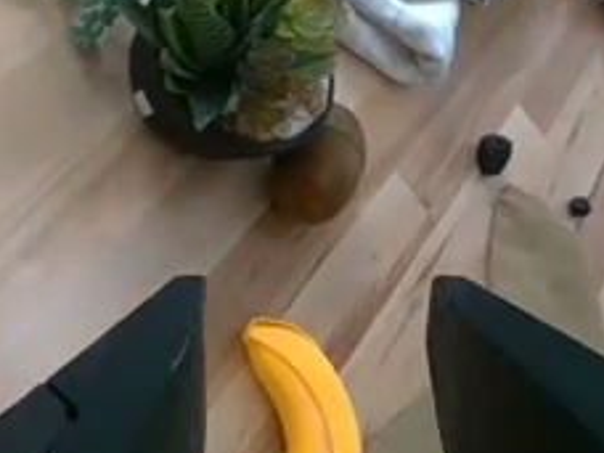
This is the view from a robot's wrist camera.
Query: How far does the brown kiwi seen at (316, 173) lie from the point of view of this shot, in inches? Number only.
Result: 17.0
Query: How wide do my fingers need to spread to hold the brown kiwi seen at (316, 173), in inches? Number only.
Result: 1.4
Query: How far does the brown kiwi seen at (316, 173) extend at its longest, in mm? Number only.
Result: 61
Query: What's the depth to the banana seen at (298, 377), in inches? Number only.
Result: 15.9
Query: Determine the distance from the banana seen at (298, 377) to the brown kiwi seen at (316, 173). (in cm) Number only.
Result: 10.1
